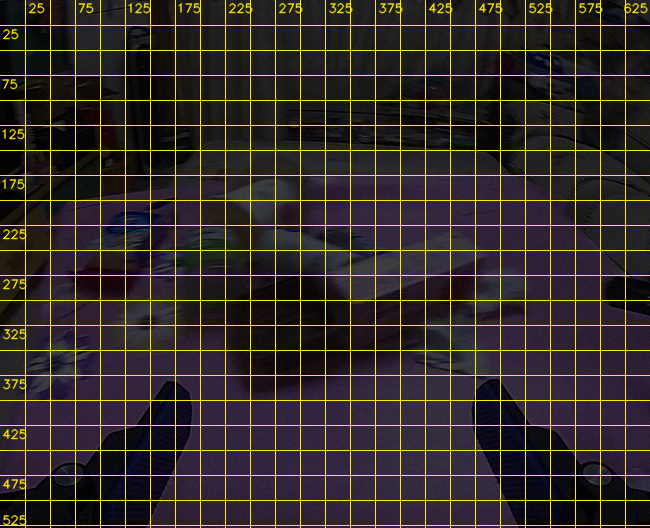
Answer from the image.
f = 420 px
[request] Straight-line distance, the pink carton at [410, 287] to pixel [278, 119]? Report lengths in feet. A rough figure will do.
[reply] 9
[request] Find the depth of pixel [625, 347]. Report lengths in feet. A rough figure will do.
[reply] 1
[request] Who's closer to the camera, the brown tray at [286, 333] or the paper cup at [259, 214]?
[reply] brown tray
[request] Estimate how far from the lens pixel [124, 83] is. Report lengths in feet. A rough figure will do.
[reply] 7
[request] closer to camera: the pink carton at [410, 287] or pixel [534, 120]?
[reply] pink carton at [410, 287]
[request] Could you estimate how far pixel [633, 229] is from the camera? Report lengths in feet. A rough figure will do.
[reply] 4
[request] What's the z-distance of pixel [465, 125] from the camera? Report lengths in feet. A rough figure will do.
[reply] 8
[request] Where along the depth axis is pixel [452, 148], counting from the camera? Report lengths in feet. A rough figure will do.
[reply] 8
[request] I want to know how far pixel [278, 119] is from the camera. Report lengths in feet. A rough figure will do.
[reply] 9
